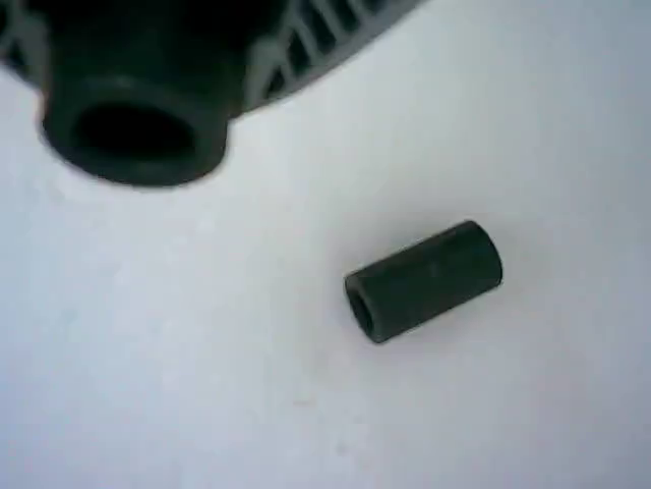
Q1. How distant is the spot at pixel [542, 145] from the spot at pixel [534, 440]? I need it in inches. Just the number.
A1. 6.1

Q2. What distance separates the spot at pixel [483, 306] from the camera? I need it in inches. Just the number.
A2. 9.7

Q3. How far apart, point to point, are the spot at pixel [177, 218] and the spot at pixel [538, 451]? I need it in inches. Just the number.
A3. 9.0

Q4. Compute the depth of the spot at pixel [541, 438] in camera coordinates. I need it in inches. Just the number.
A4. 9.5

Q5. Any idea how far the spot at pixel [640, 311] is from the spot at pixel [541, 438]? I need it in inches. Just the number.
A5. 3.3

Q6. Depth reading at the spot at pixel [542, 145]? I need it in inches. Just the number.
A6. 9.7

